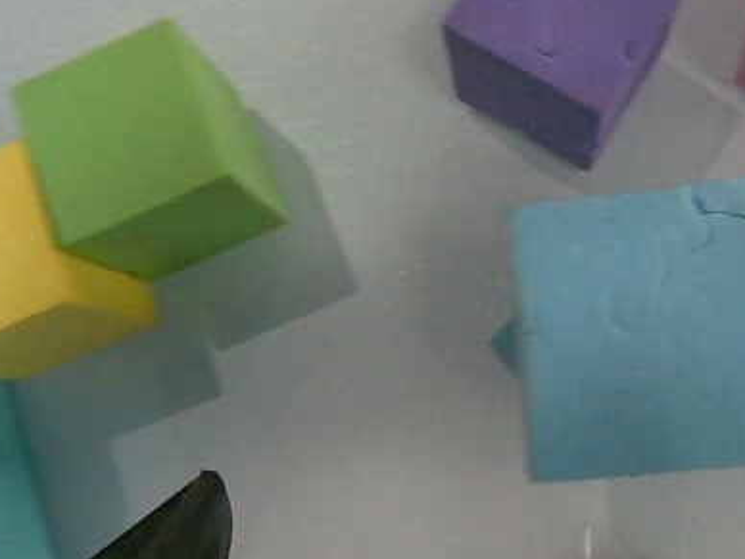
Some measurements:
In gripper terms, how much left/right and up/down until the tool tip points at the purple block seen at 557,29 (centimeters)? Roughly is fine. Answer in JSON. Count left and up as positive. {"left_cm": -2, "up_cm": 3}
Which side would I find the light-blue block seen at 655,333 on relative to my fingers, left or right? Answer in JSON. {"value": "right"}
remaining fingertip advance to the purple block seen at 557,29 (centimeters)? Roughly is fine. Answer in JSON. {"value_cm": 18}
